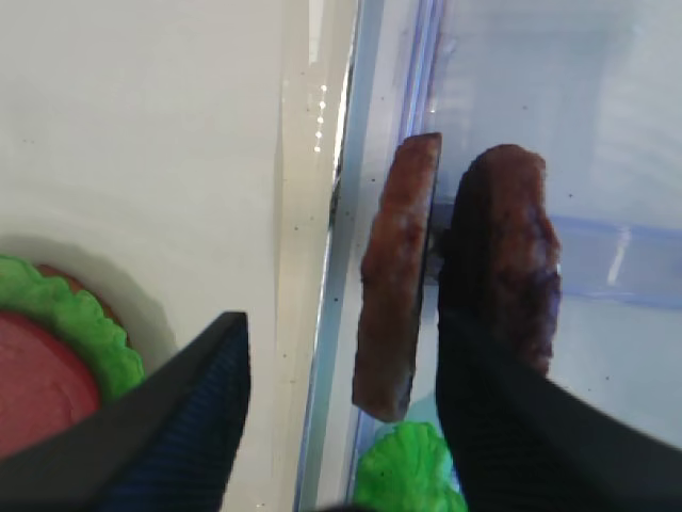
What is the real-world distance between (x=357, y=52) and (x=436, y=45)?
30 millimetres

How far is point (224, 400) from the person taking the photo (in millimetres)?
100

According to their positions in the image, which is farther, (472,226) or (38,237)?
(38,237)

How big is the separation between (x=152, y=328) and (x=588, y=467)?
0.692ft

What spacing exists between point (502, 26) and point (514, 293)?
0.389 ft

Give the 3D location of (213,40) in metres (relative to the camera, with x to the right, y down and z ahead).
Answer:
(-0.050, -0.077, 0.202)

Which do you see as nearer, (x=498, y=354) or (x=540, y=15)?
(x=498, y=354)

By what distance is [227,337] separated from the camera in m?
0.102

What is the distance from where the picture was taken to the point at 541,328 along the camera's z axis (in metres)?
0.124

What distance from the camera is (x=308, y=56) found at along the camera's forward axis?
202mm

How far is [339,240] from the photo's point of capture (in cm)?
22.3

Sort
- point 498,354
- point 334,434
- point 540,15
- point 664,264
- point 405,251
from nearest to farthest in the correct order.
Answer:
1. point 498,354
2. point 405,251
3. point 540,15
4. point 664,264
5. point 334,434

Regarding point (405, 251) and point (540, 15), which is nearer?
point (405, 251)

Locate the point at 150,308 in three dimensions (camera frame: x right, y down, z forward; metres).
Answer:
(-0.087, 0.031, 0.234)

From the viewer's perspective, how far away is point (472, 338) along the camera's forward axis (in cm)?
10.2

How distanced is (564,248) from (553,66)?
0.073 meters

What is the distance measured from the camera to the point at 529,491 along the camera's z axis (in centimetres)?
6.9

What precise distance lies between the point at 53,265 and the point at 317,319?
0.387ft

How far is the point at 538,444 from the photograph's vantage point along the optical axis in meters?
0.068

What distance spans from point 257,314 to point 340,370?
47mm

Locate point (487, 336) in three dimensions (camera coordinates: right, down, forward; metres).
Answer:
(0.029, 0.019, 0.104)

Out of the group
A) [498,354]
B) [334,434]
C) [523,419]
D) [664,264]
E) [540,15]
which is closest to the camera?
[523,419]

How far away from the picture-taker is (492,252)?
0.433 feet
